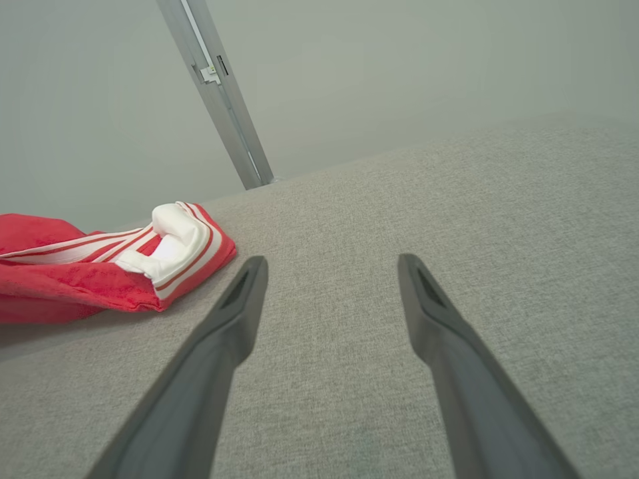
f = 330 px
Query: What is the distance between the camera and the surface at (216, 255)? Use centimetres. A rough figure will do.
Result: 27cm from the camera.
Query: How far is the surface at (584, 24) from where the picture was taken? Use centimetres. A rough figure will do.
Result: It's about 57cm away.
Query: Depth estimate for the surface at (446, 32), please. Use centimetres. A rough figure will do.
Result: Somewhere near 58cm.
